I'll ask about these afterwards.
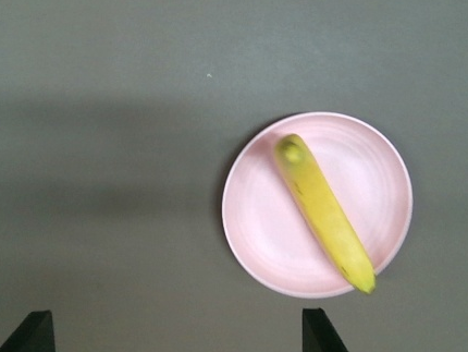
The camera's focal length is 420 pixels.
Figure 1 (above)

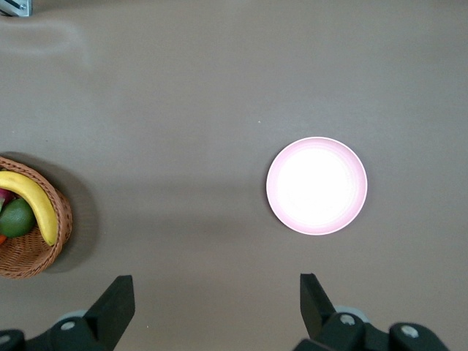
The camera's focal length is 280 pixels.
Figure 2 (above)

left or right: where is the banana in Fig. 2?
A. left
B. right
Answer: A
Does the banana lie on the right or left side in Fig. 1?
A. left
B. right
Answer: B
